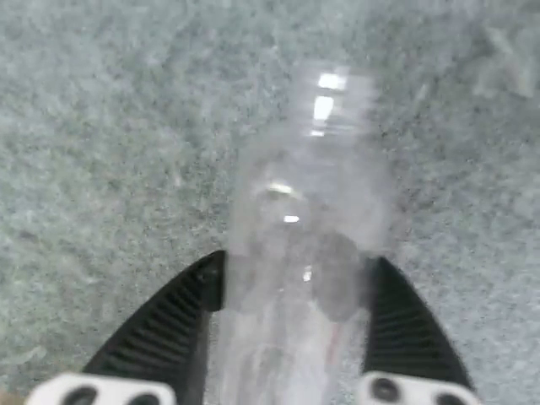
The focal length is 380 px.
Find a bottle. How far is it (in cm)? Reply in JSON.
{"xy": [312, 215], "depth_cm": 13.5}
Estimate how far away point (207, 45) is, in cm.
13.0
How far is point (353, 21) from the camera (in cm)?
12.8
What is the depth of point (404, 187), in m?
0.150
